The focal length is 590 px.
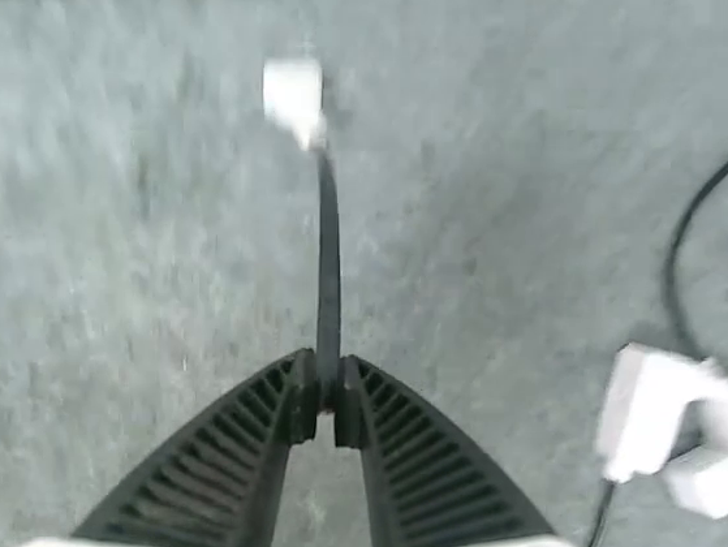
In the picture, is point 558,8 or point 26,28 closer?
point 26,28

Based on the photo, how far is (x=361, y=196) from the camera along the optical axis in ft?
0.862

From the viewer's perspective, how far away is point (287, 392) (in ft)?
0.372

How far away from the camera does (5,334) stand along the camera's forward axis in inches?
9.63

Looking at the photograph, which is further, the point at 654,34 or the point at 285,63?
the point at 654,34

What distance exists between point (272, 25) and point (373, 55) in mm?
46

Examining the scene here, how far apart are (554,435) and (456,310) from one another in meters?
0.074

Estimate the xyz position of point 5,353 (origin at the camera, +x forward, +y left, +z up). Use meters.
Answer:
(0.245, 0.147, -0.033)

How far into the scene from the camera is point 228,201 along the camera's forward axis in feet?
0.840

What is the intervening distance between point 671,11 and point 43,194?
298mm

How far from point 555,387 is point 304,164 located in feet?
0.504

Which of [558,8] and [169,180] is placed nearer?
[169,180]

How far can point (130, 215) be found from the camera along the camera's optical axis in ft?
0.824

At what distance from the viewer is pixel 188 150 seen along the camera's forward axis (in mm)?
254

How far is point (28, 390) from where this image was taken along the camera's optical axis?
0.245 m

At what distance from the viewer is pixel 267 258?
258mm

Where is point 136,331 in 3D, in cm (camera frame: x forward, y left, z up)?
(25.1, 9.7, -2.5)

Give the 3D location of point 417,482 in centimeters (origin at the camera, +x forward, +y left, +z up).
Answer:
(9.3, -0.8, -3.3)

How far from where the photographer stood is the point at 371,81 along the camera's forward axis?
264 mm

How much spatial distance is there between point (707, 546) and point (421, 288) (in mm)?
186

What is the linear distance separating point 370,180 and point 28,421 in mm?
176
